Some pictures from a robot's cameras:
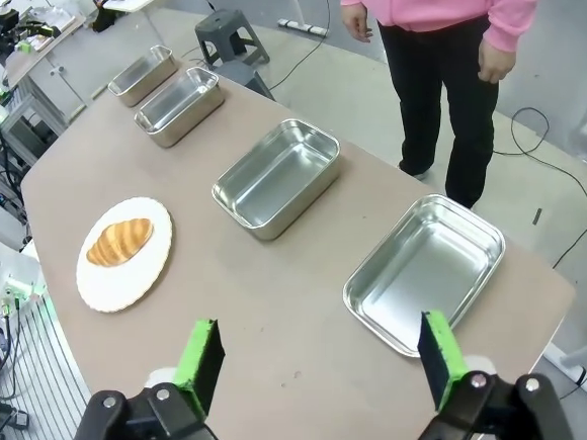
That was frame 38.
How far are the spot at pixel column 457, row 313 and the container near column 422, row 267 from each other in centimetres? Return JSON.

{"answer_cm": 8.1}

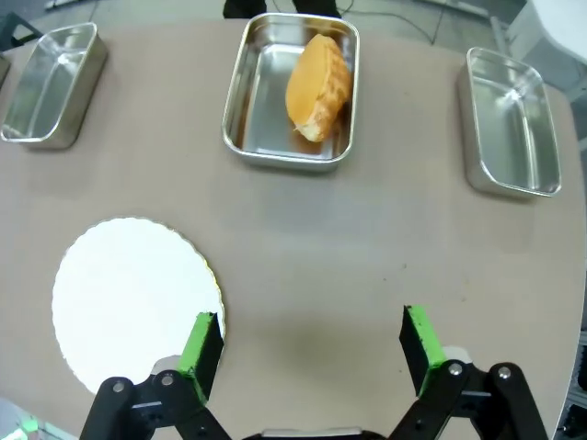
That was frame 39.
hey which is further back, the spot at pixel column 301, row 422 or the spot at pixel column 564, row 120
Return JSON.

{"answer": "spot at pixel column 564, row 120"}

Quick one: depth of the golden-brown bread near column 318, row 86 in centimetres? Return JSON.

{"answer_cm": 30.6}

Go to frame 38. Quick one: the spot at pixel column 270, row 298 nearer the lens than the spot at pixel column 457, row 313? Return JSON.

{"answer": false}

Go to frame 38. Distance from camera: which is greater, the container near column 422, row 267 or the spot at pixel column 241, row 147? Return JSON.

{"answer": "spot at pixel column 241, row 147"}

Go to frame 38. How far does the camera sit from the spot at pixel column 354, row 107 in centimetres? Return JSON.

{"answer_cm": 191.4}

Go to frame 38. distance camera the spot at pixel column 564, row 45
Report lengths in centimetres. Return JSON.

{"answer_cm": 170.1}

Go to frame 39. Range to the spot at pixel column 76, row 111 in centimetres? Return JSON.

{"answer_cm": 34.7}

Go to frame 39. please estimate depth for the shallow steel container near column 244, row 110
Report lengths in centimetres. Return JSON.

{"answer_cm": 36.0}

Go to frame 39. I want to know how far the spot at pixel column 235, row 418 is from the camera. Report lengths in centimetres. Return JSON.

{"answer_cm": 31.2}

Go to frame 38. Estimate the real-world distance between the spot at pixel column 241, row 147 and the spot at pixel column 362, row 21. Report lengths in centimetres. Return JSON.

{"answer_cm": 55.9}

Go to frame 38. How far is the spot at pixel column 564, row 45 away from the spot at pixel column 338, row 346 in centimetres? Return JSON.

{"answer_cm": 248.5}

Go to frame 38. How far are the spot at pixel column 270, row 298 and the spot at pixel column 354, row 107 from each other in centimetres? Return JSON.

{"answer_cm": 163.7}

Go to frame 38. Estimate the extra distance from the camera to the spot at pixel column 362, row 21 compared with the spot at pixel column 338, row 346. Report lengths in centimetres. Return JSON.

{"answer_cm": 46.6}

